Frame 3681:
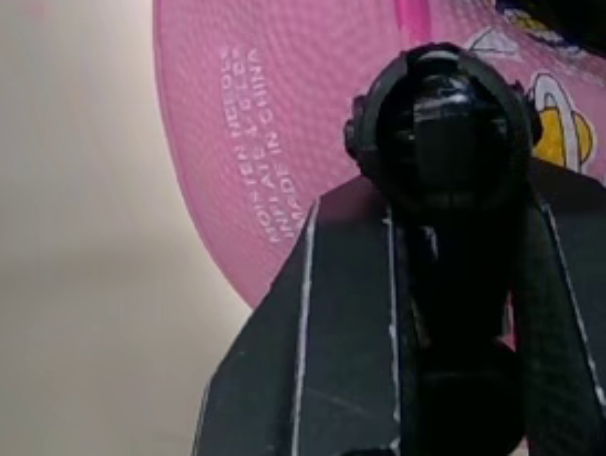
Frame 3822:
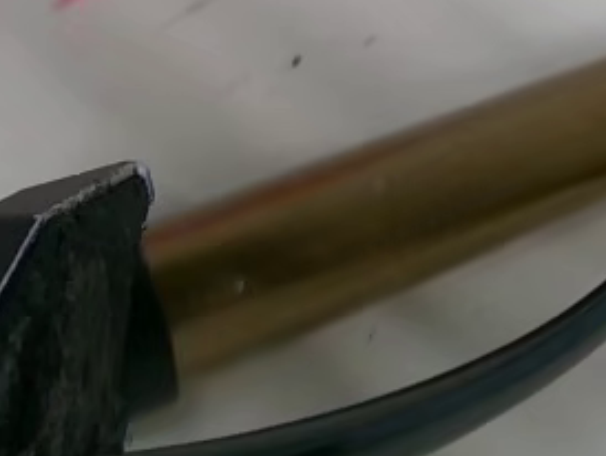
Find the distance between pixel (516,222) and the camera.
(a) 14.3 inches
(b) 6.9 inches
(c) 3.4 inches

(b)

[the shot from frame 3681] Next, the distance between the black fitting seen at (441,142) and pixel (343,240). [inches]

0.6 inches

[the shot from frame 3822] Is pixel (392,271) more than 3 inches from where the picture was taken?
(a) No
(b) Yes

(b)

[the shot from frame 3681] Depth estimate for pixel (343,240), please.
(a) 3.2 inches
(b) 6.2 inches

(a)

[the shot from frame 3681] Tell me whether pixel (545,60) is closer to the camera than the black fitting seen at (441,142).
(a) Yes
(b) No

(b)

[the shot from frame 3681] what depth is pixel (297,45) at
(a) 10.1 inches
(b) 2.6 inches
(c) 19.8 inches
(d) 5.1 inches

(d)

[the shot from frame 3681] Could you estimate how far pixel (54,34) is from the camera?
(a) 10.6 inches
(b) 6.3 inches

(a)

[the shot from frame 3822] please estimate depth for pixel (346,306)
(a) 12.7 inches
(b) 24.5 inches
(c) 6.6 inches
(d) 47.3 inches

(c)

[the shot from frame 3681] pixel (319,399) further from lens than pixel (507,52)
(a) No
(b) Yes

(a)

